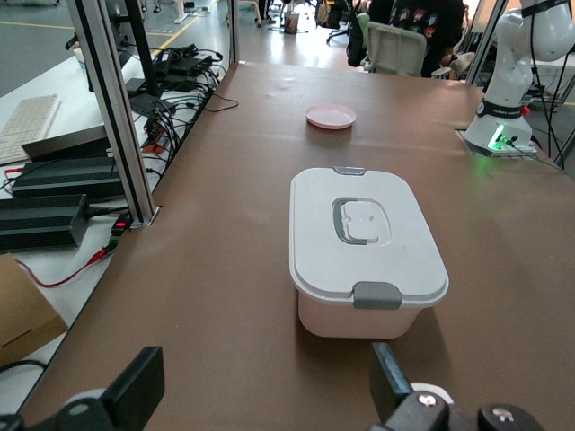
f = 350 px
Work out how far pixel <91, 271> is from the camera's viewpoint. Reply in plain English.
Roughly 666 mm from the viewpoint.
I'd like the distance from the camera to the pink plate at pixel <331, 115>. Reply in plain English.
Around 1262 mm.
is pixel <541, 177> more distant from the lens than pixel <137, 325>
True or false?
True.
